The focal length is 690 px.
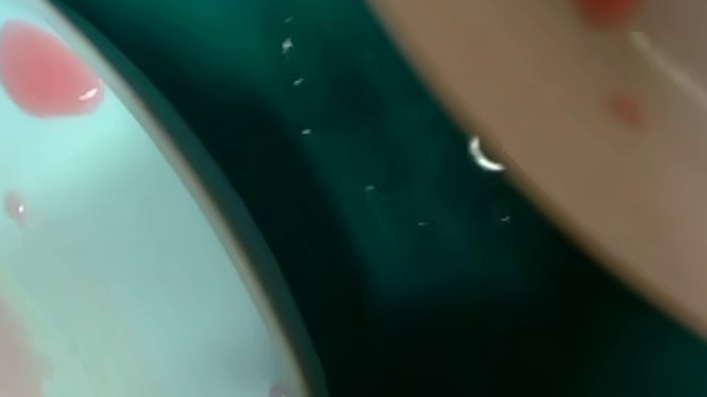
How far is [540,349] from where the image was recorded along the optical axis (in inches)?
3.41

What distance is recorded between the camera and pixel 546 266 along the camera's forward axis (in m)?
0.084

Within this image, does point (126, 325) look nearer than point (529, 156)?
No

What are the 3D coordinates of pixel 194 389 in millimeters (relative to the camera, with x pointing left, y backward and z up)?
(24, -100, -28)

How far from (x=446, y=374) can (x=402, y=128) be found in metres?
0.033

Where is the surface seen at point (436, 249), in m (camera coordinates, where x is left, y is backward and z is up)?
(-0.010, -0.086, -0.006)

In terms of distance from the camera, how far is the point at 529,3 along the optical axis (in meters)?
0.075

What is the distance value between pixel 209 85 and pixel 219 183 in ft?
0.043

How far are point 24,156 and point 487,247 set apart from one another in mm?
70

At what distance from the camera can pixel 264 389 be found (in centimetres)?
9.6

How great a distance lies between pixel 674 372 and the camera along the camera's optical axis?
3.26 inches

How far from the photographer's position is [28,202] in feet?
0.342

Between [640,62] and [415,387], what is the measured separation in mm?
49

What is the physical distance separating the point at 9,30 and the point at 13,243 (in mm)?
32

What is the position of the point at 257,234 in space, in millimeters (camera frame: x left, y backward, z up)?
(13, -94, -5)

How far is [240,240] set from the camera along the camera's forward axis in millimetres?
94

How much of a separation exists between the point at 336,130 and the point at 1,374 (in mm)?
73

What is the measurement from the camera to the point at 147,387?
4.06 inches

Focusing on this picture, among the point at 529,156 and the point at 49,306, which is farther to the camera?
the point at 49,306

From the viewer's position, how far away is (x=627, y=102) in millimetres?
75
